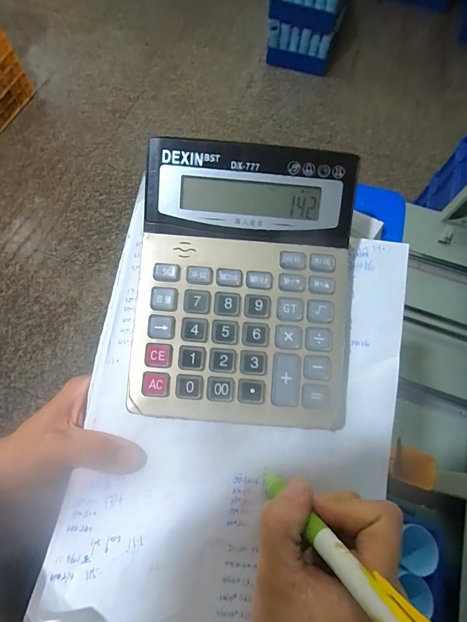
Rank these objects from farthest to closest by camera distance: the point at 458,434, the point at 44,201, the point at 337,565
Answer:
the point at 44,201
the point at 458,434
the point at 337,565

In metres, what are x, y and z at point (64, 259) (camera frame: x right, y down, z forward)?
(-0.768, -0.235, 1.421)

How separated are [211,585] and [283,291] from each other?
0.197 m

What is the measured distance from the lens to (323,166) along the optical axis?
21.3 cm

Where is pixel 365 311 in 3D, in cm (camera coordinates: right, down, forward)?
(9.9, 0.1, 23.3)

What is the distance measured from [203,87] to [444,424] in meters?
2.195

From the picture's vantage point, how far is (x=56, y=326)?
1.329m

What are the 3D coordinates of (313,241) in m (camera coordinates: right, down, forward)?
(0.056, -0.049, 0.218)

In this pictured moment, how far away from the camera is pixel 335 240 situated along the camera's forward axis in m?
0.220

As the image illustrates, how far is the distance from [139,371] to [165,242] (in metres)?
0.089

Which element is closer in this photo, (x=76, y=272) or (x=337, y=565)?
(x=337, y=565)

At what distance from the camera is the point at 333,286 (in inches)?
8.45

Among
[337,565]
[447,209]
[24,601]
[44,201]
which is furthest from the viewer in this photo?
[44,201]

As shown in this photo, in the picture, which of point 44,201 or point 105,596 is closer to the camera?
point 105,596

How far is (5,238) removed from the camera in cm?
150.8

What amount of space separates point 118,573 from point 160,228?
22.3 cm

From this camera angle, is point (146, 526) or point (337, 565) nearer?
point (337, 565)

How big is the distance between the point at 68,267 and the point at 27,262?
0.713 feet

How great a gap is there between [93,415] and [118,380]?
0.093ft

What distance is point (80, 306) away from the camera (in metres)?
1.353

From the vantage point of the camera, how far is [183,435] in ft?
0.708

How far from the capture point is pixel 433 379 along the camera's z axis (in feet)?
2.437

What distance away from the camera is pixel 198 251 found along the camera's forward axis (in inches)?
8.48
